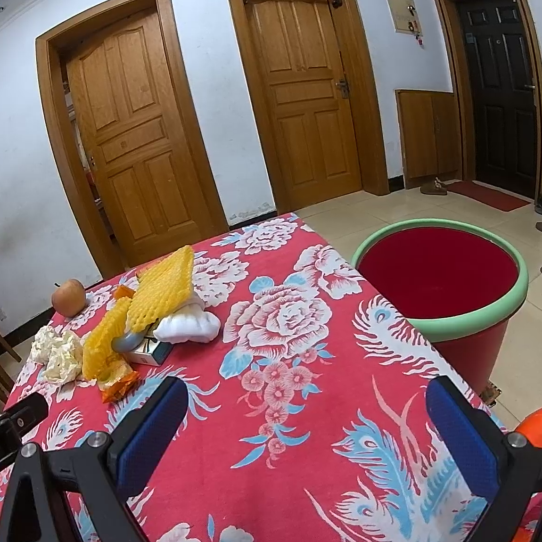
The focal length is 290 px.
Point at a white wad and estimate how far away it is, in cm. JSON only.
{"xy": [187, 327], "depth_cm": 24.5}
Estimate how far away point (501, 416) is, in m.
0.617
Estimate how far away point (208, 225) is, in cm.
200.9
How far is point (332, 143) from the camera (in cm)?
211.7
